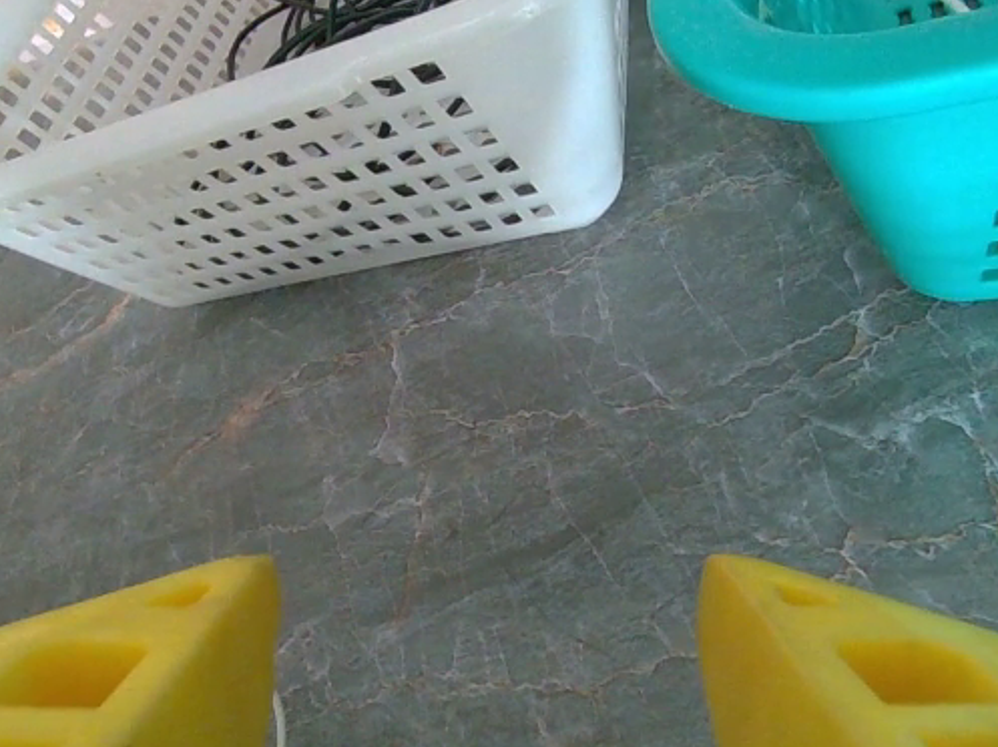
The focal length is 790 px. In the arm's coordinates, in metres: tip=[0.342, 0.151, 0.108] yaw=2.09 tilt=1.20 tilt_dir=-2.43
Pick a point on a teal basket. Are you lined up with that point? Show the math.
Teal basket: at (842, 83)
Going straight down, the gripper lands at: (689, 743)
Gap right in the picture ≈ 0.055 m
Gap up in the picture ≈ 0.052 m
Picture right, in the arm's axes = (cos(yaw), sin(yaw)) = (cos(2.09), sin(2.09)) = (-0.496, 0.868)
Picture up, in the arm's axes = (-sin(yaw), cos(yaw)) = (-0.868, -0.496)
Move = gap right × picture right + gap up × picture up = 0.055 × (-0.496, 0.868) + 0.052 × (-0.868, -0.496) = (-0.072, 0.022) m
Target = tip + move = (0.342, 0.151) + (-0.072, 0.022) = (0.270, 0.173) m
Distance to move = √((-0.072)² + 0.022²) = 0.075 m
Lined up (within 0.02 m)? 0.075 ≥ 0.02, so no
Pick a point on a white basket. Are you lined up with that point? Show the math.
White basket: at (237, 205)
Going straight down, the gripper lands at: (689, 743)
Gap right in the picture ≈ -0.092 m
Gap up in the picture ≈ 0.133 m
Picture right, in the arm's axes = (cos(yaw), sin(yaw)) = (cos(2.09), sin(2.09)) = (-0.496, 0.868)
Picture up, in the arm's axes = (-sin(yaw), cos(yaw)) = (-0.868, -0.496)
Move = gap right × picture right + gap up × picture up = -0.092 × (-0.496, 0.868) + 0.133 × (-0.868, -0.496) = (-0.070, -0.146) m
Target = tip + move = (0.342, 0.151) + (-0.070, -0.146) = (0.272, 0.005) m
Distance to move = √((-0.070)² + (-0.146)²) = 0.162 m
Lined up (within 0.02 m)? 0.162 ≥ 0.02, so no
